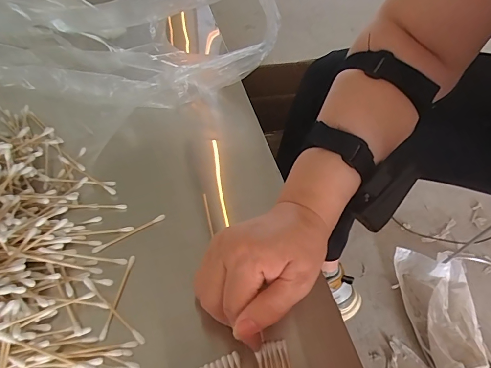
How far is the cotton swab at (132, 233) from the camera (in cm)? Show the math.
Edge pixels: (91, 252), (165, 216)
Real span ≈ 7.8 cm
Span in pixels = √((165 − 91)² + (252 − 216)²) = 82 px
Focal length ≈ 350 px
Depth = focal length × real span / span in pixels = 350 × 7.8 / 82 = 33.3 cm
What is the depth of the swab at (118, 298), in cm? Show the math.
Edge pixels: (133, 255), (101, 340)
Real span ≈ 7.6 cm
Span in pixels = √((133 − 101)² + (340 − 255)²) = 91 px
Depth = focal length × real span / span in pixels = 350 × 7.6 / 91 = 29.2 cm
